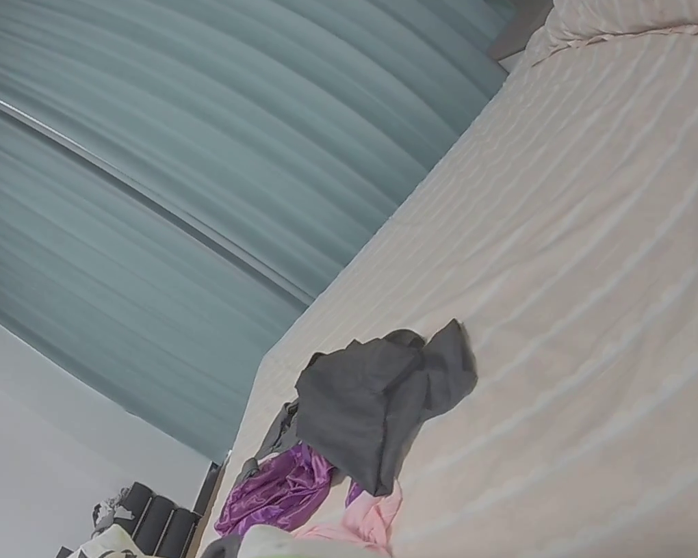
Measured in 3D, the distance from point <439, 499> to point <410, 440> is 118 mm.
From the viewpoint of this photo, point <505, 289> is 542 mm away.
The camera's distance to point <62, 272> comes out to 1689 mm.
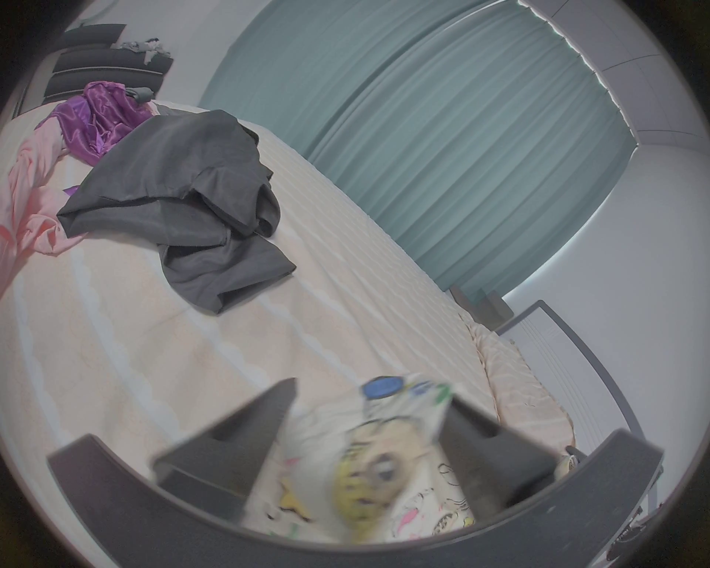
Measured in 3D, the distance from point <324, 266> to point <419, 150> is 1165 mm.
From the viewpoint of this photo, point <346, 108> is 994 mm away.
The camera's distance to point <419, 150> comes out to 1026 mm.
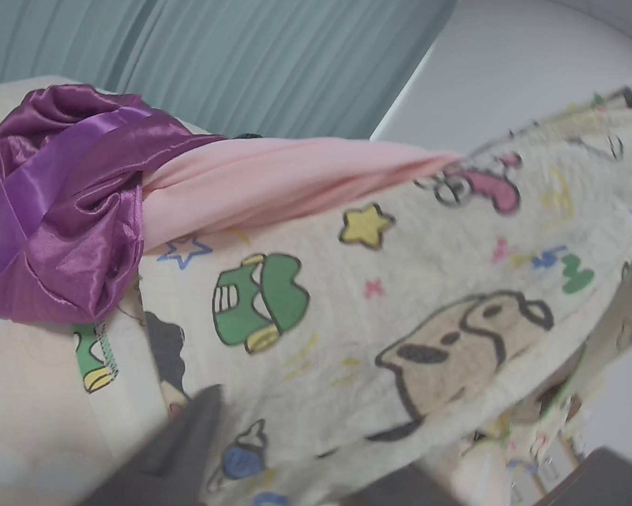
Measured in 3D, the distance from point <432, 109> to point <308, 133> is 964 mm.
From the viewpoint of this photo, point <308, 133> is 1644 mm away.
The camera's distance to point <136, 66> comes out to 783 mm.
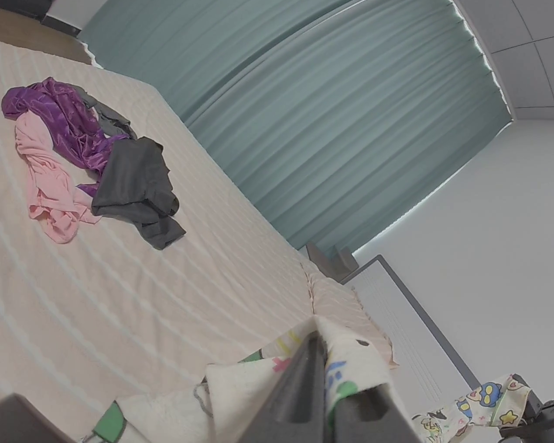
Measured in 3D, the distance from point <340, 69> to point <508, 125> is 1885 mm.
From the viewpoint of this photo, point <194, 71> is 1530 mm away.
The camera's distance to point <295, 34> comes out to 1365 mm.
